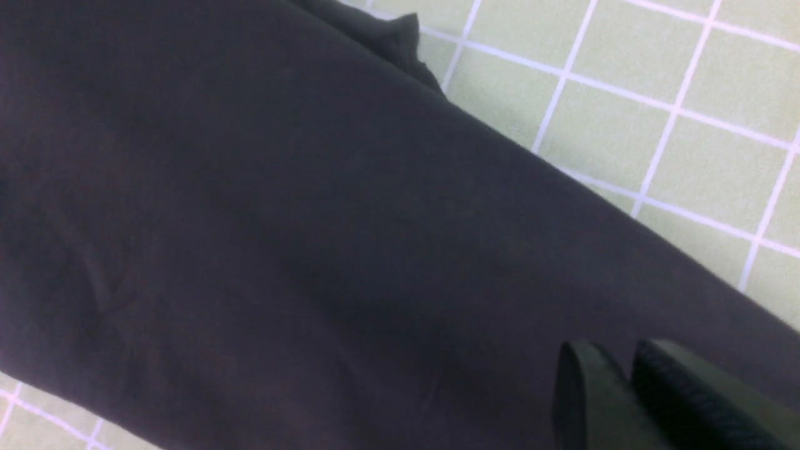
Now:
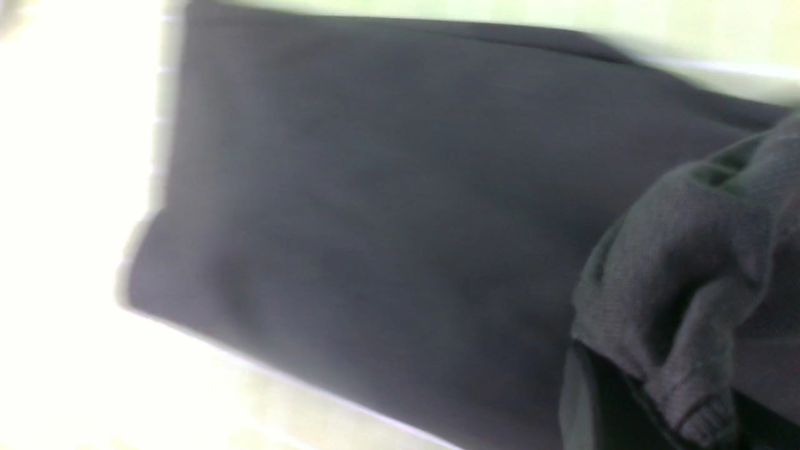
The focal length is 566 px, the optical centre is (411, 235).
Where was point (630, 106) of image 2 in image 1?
[461, 114]
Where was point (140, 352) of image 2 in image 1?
out of view
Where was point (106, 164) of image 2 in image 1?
out of view
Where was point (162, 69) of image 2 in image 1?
out of view
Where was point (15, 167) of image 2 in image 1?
out of view
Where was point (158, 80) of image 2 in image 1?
out of view
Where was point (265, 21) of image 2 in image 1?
out of view
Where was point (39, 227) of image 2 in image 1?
out of view
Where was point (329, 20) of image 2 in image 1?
out of view
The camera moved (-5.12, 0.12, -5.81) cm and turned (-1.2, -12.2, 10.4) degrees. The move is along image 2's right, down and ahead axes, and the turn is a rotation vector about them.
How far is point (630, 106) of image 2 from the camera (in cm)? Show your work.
In image 1: (461, 114)
Lens distortion: small
With the camera's turn undone = (461, 114) rotated by (1.2, 12.2, -10.4) degrees = (561, 78)
Disparity in x = 561 - 630 = -69 px
Pixels from centre = 561 - 411 = 150 px
Depth = (focal length × move right - pixels from centre × move ahead) / disparity = (566 × (-5.12) - 150 × (-5.81)) / (-69) = (-2897.92 - (-871.5)) / (-69) = -2026.42 / (-69) = 29.4 cm
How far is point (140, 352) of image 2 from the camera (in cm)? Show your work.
In image 1: out of view, so can't triangulate
Estimated depth ≈ 43.1 cm
